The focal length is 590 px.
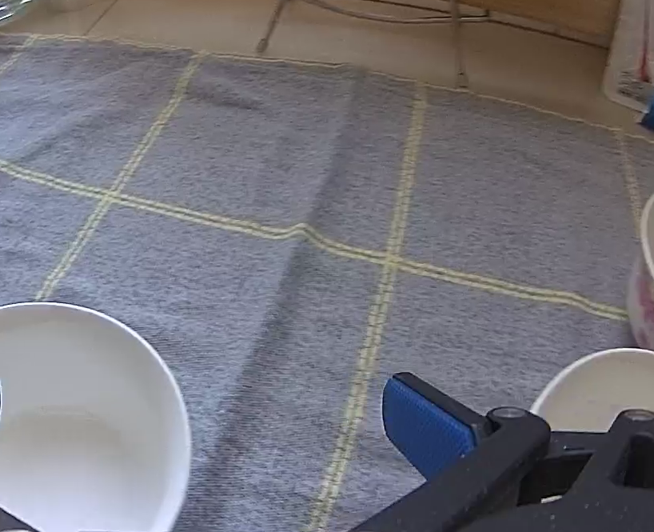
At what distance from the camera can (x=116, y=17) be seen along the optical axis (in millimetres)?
437

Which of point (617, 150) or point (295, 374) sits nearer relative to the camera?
point (295, 374)

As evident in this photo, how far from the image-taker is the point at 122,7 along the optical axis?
1.467 ft

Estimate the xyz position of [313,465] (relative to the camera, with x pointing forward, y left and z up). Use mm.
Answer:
(222, 3, -77)

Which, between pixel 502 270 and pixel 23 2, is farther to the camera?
pixel 23 2

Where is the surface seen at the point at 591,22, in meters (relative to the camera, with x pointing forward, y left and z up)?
(0.365, -0.194, 0.163)

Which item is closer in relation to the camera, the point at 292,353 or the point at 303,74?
the point at 292,353

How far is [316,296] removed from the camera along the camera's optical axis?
0.273m

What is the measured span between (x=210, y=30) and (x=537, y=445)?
41.1 cm

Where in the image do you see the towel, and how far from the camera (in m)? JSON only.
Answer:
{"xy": [293, 184], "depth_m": 0.319}

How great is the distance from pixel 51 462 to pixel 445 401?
151 millimetres

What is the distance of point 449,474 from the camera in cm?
7.7

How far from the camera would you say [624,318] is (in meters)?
0.282

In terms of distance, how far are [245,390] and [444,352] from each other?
8.9 centimetres

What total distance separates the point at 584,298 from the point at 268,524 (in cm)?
18.9

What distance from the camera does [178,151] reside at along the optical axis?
329mm

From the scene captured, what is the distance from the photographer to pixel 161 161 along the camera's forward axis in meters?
0.322

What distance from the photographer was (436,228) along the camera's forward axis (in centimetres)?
30.8
